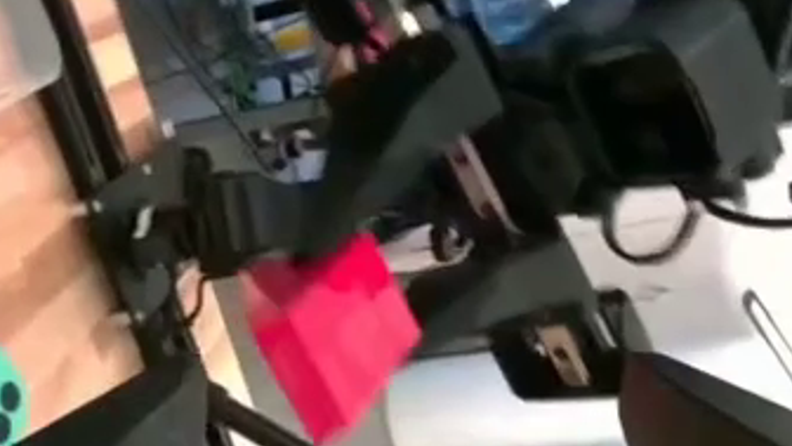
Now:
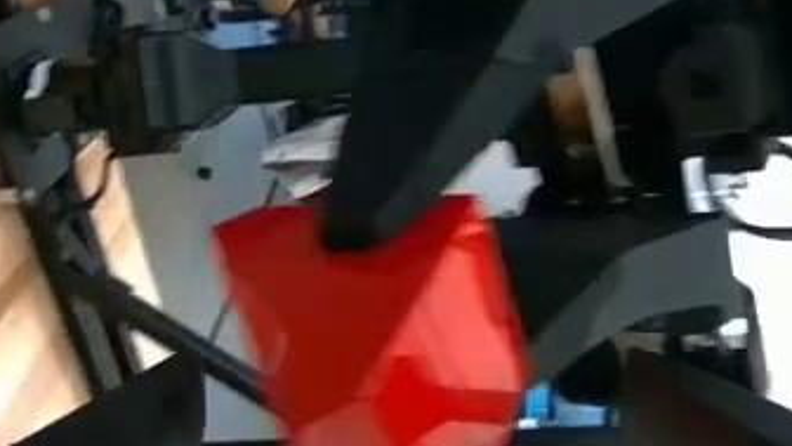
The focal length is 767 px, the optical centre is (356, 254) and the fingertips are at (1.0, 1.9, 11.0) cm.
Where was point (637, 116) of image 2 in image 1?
[514, 187]
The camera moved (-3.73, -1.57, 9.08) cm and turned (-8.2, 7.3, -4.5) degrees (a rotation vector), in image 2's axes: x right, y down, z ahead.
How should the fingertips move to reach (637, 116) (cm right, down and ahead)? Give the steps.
Match in image 1: (514, 187)
Lens distortion: small
With the camera's turn undone = (514, 187) rotated by (8.2, -7.3, 4.5) degrees = (426, 85)
Shift in x = 426 - 637 = -211 px
Pixels from centre = 426 - 356 = 70 px
Depth = (focal length · move right - pixels from centre · move ahead) / shift = (767 · (-3.73) - 70 · 9.08) / (-211) = (-2860.91 - 635.6) / (-211) = -3496.51 / (-211) = 16.6 cm
Right of the camera = (x - centre x) · depth / focal length = (637 - 356) · 16.6 / 767 = 6.1 cm
Down from the camera = (y - centre y) · depth / focal length = (116 - 254) · 16.6 / 767 = -3.0 cm
Offset = (right, down, depth) - fingertips = (6.1, -3.0, 16.6) - (1.0, 1.9, 11.0) = (5.1, -4.9, 5.6) cm
Between the fingers? no
